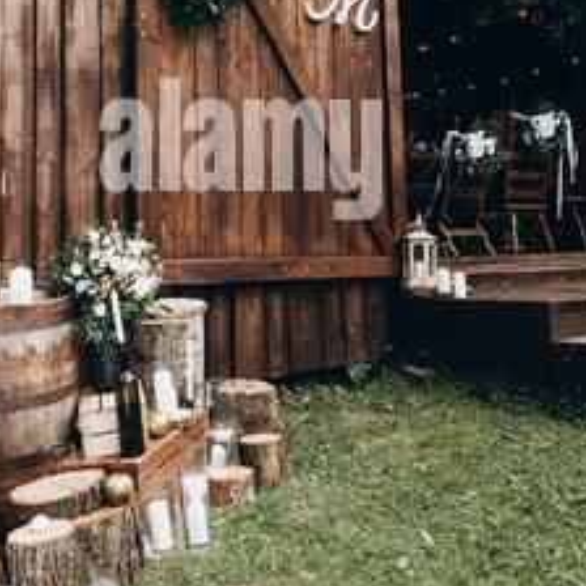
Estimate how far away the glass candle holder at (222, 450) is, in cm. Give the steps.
Edge pixels: (223, 427), (223, 468)
True span: about 18.1 cm
Span in the image = 468 - 427 = 41 px
Focal length: about 850 px
Distance = focal length * true span / span in the image = 850 * 18.1 / 41 = 375.2 cm
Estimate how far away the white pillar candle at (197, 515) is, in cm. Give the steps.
Edge pixels: (194, 472), (197, 548)
True span: about 27.7 cm
Span in the image = sqrt((197 - 194)^2 + (548 - 472)^2) = 76 px
Distance = focal length * true span / span in the image = 850 * 27.7 / 76 = 309.8 cm
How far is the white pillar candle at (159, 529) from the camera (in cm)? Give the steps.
Edge pixels: (156, 498), (162, 554)
True span: about 20.5 cm
Span in the image = sqrt((162 - 156)^2 + (554 - 498)^2) = 56 px
Distance = focal length * true span / span in the image = 850 * 20.5 / 56 = 311.2 cm
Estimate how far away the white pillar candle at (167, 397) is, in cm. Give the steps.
Edge pixels: (165, 368), (168, 418)
True span: about 20.3 cm
Span in the image = sqrt((168 - 165)^2 + (418 - 368)^2) = 50 px
Distance = focal length * true span / span in the image = 850 * 20.3 / 50 = 345.1 cm
